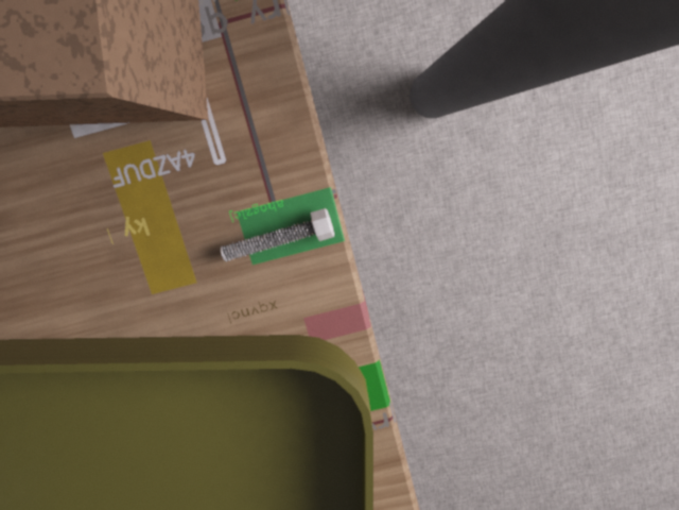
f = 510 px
- Which is at less depth: the spot at pixel [64, 174] or the spot at pixel [648, 473]?
- The spot at pixel [64, 174]
- Which has the larger depth value, the spot at pixel [634, 456] or the spot at pixel [248, 367]?
- The spot at pixel [634, 456]
- How much distance separates the camera from the bolt at [281, 236]? Measure in inches.
- 7.2 inches
